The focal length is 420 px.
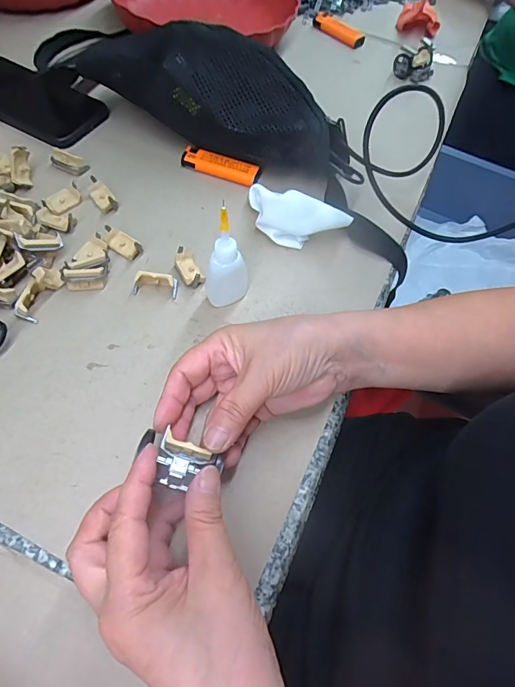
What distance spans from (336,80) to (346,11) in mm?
158

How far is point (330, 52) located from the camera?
1.937 ft

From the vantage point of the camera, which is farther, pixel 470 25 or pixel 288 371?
pixel 470 25

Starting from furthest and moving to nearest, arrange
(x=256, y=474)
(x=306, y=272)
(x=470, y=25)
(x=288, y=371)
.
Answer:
(x=470, y=25) → (x=306, y=272) → (x=256, y=474) → (x=288, y=371)

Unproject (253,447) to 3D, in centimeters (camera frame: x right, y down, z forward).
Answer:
(-0.3, 7.3, 29.5)

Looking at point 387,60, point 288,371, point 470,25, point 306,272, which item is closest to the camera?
point 288,371

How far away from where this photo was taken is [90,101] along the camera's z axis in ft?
1.548

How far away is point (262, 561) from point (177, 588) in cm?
8.8

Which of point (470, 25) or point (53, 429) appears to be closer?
point (53, 429)

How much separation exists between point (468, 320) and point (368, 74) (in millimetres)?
441

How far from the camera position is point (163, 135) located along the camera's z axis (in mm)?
458

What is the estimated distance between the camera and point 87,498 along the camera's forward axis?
271 mm

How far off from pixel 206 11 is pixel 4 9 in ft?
0.919

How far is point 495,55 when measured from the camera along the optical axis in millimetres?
762

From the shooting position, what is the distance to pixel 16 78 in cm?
48.9

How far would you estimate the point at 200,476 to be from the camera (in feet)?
0.726

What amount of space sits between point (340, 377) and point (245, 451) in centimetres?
8.3

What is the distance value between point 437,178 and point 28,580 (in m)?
0.813

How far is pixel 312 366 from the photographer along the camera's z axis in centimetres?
26.0

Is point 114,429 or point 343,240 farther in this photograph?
point 343,240

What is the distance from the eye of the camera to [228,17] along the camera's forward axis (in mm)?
626

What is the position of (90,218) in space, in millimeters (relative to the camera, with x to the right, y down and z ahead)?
(-156, -117, 390)

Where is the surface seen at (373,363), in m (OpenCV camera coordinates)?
(0.080, 0.014, 0.288)
